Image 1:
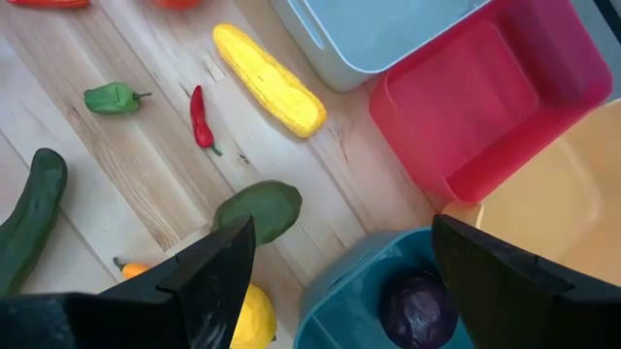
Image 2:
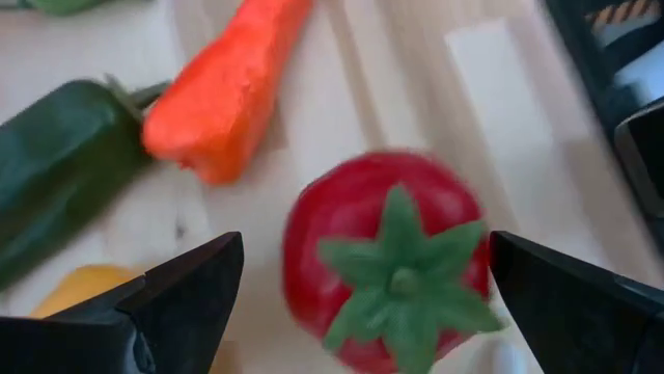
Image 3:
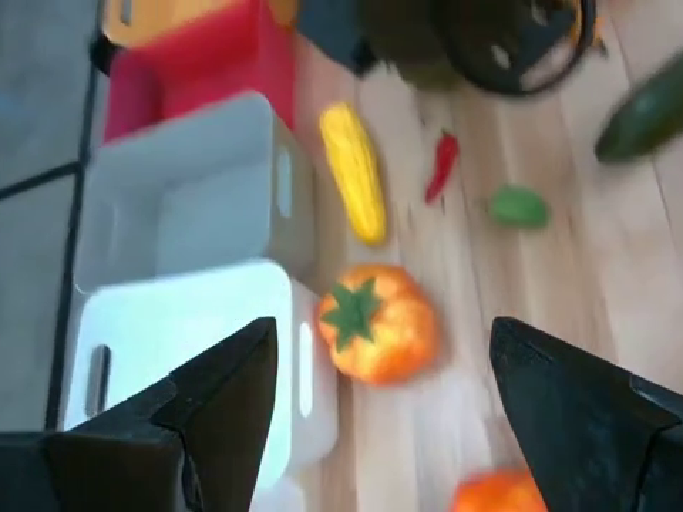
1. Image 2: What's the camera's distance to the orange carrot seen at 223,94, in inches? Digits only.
4.7
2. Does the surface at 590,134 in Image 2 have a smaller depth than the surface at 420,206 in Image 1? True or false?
True
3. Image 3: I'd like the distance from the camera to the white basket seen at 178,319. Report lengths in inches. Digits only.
16.4
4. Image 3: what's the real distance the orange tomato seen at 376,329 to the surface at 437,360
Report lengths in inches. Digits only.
2.7
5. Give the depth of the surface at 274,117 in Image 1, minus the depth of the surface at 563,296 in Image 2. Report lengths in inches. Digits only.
8.3
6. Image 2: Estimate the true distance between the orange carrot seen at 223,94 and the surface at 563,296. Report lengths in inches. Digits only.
4.6
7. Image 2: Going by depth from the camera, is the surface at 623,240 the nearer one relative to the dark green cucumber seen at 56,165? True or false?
False
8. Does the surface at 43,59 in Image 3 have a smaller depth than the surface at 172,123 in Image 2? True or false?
False
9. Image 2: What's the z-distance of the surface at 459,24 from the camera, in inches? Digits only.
6.5
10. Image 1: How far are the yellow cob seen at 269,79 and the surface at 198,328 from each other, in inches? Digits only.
8.5
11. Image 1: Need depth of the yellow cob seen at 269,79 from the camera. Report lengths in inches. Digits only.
10.0
